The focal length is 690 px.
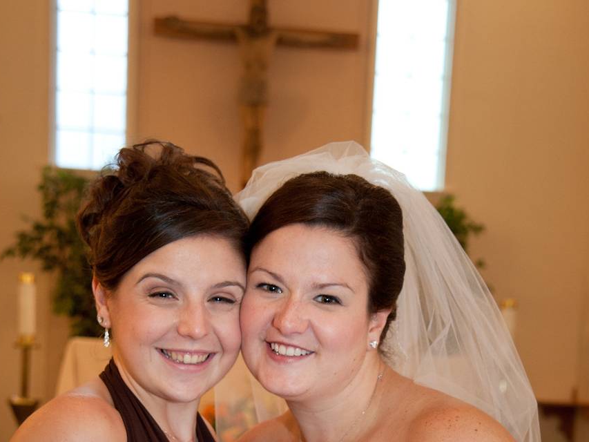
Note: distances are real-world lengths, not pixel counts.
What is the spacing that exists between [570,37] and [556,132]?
1.04 meters

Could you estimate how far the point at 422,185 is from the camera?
768cm

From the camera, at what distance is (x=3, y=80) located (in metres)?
6.99

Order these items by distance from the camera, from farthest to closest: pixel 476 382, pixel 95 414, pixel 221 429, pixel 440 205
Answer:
1. pixel 440 205
2. pixel 221 429
3. pixel 476 382
4. pixel 95 414

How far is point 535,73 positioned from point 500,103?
522mm

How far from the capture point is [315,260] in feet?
6.30

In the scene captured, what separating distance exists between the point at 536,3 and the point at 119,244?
690 centimetres

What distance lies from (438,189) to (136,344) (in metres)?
6.10

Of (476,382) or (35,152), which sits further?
(35,152)

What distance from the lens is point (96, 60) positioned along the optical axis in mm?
7286

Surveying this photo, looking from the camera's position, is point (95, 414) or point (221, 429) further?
point (221, 429)

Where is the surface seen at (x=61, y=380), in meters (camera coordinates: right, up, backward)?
(-1.42, -0.97, -4.20)

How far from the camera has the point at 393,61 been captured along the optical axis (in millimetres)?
7636

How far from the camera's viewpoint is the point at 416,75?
7677 millimetres

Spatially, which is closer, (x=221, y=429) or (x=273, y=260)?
(x=273, y=260)

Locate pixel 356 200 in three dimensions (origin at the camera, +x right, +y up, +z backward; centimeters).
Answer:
(18, 6, -201)

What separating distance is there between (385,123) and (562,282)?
105 inches

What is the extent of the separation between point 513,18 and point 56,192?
5.12 meters

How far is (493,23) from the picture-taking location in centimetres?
746

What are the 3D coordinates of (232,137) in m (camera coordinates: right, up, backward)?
(-0.65, 0.87, -7.20)

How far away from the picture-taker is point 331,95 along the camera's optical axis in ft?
23.9

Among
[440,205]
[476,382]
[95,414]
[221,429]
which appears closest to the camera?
[95,414]

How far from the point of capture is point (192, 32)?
6.80 metres
